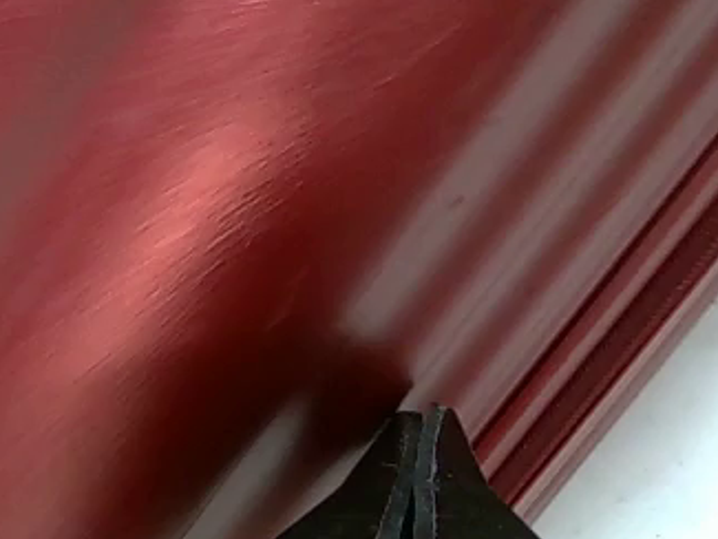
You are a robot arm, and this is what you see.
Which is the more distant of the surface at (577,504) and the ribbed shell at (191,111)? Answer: surface at (577,504)
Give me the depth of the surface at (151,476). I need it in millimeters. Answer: 121
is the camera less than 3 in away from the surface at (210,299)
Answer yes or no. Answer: No.
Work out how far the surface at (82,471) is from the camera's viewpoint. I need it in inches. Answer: 4.6
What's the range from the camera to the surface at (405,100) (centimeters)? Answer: 11.0
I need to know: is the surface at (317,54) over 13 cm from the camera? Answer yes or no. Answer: No.
